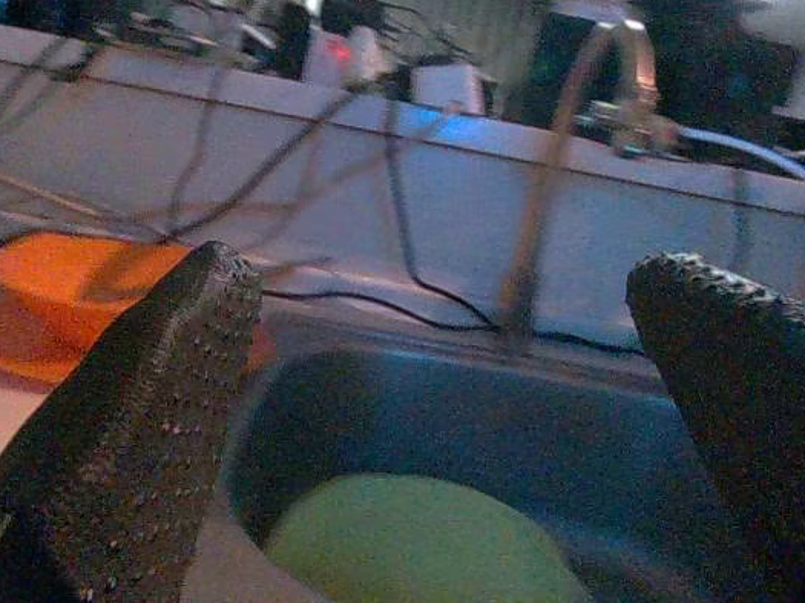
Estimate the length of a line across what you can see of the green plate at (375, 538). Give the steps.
Actual span: about 21.5 cm
Opposite edges: (270, 538), (552, 538)
Span in pixels = 552 - 270 = 282 px
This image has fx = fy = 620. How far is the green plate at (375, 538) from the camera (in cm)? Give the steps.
Distance from the camera = focal length * actual span / span in pixels = 620 * 21.5 / 282 = 47.3 cm
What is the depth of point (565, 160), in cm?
63.5
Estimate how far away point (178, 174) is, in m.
0.653
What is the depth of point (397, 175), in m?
0.658
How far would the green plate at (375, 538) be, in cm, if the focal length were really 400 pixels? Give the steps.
Distance from the camera = focal length * actual span / span in pixels = 400 * 21.5 / 282 = 30.5 cm
